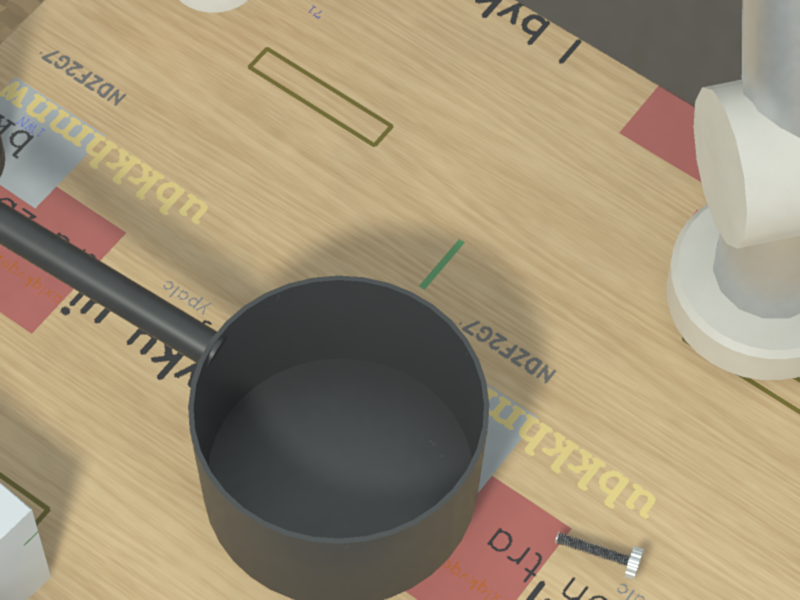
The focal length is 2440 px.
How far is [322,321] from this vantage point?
1.453 metres

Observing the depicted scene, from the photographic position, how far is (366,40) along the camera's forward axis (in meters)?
1.617

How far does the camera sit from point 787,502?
1.452 meters

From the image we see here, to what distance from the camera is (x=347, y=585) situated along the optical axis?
1.387 meters

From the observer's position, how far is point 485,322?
4.958 feet

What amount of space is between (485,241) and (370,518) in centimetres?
20.7

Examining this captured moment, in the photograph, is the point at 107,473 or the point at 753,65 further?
the point at 107,473

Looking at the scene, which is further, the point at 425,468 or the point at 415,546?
the point at 425,468

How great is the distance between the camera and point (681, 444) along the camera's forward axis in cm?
147.1

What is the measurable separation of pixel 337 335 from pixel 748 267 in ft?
0.816

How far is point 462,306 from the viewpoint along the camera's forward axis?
1517mm

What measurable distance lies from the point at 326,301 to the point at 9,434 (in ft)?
0.692

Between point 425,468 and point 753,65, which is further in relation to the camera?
point 425,468

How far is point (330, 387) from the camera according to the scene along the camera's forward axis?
148.3 centimetres

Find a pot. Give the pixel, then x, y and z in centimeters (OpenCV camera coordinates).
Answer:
(314, 422), at (-5.2, 7.4, 147.1)

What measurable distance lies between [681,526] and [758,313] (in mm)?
138

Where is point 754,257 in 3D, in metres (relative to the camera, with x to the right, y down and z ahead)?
(0.207, -0.025, 1.424)

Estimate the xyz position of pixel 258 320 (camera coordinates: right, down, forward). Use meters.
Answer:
(-0.083, 0.012, 1.423)
